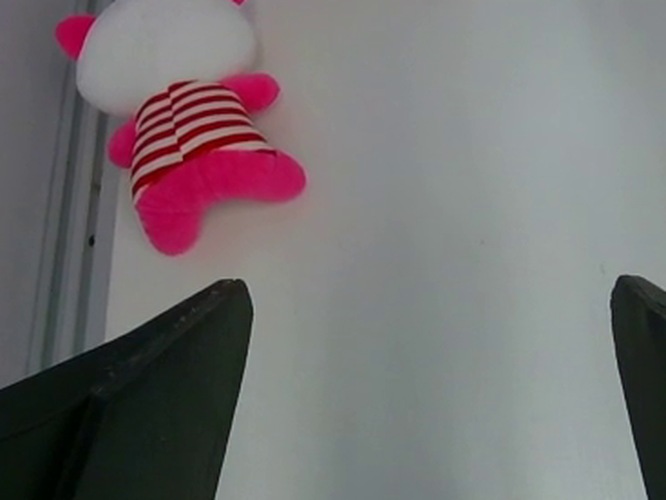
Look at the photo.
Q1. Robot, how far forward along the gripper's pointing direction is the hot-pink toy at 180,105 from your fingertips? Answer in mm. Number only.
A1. 274

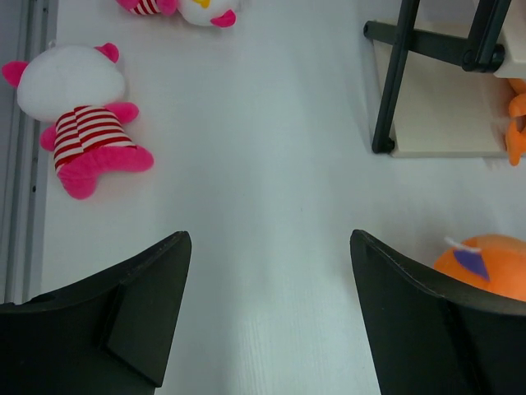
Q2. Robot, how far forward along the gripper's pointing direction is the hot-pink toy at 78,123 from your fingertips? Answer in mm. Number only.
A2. 234

